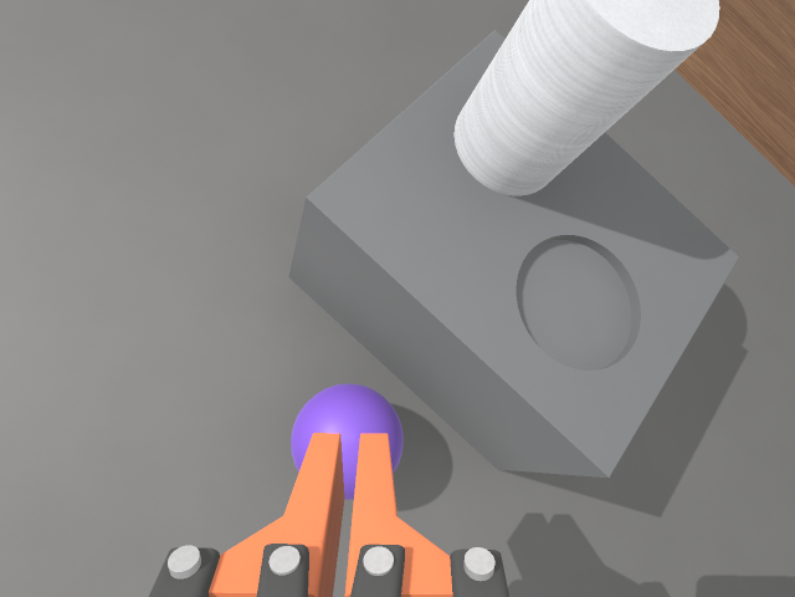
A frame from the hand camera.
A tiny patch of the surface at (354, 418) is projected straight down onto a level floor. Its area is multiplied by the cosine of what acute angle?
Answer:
20°
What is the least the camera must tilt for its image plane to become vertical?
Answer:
68°
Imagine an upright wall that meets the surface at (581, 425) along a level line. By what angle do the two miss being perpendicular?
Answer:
0°
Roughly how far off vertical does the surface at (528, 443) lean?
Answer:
0°
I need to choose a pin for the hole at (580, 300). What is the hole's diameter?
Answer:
4.4 cm
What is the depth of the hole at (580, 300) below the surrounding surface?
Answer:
0.4 cm
